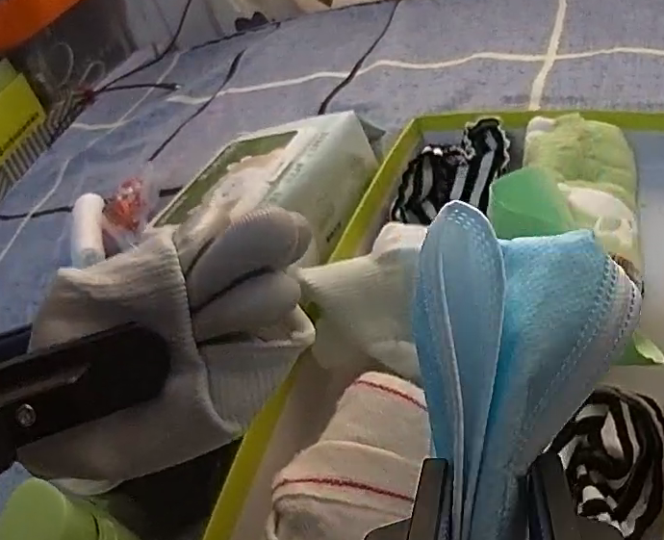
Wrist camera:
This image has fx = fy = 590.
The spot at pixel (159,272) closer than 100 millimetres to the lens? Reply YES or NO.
NO.
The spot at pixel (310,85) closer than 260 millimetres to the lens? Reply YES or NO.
NO.
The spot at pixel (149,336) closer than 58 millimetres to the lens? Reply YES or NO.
NO.
